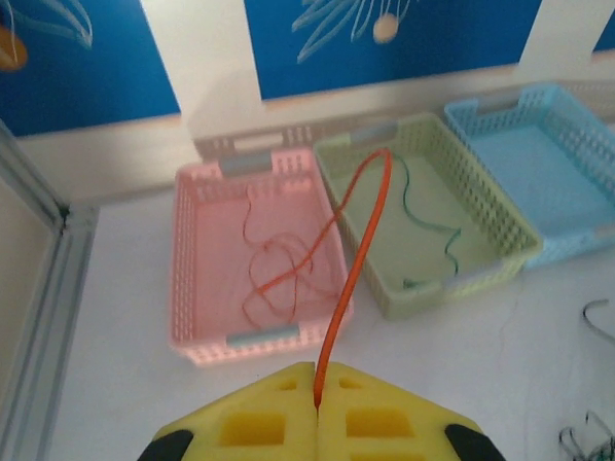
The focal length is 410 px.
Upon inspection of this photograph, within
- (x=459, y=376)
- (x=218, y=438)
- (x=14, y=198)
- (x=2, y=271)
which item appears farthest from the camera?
(x=14, y=198)

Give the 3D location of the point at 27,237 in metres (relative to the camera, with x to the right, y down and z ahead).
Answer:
(-0.446, 0.011, 0.643)

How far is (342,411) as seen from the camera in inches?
2.76

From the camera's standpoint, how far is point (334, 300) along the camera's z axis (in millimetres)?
541

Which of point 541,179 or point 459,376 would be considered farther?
point 541,179

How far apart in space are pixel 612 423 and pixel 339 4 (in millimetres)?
595

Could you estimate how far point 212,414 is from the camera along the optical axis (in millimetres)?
70

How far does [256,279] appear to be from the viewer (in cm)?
57.3

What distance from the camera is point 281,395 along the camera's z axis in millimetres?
75

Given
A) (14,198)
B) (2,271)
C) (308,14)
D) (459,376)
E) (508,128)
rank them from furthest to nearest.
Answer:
(508,128), (14,198), (2,271), (308,14), (459,376)

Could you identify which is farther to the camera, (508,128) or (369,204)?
(508,128)

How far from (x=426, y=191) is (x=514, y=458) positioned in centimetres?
38.3

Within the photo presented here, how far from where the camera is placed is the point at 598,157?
24.30 inches

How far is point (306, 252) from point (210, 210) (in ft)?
0.591

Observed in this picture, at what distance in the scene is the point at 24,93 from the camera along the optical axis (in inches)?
21.98

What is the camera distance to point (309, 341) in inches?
19.54

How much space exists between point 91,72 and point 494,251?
2.010ft

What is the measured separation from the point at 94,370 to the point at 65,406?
4.8 cm

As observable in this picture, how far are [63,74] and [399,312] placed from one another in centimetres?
54.4

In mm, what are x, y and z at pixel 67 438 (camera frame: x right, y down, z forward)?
(-277, 241, 464)

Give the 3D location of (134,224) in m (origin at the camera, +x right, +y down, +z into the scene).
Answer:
(-0.281, -0.009, 0.657)

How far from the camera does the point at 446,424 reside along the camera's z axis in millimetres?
64
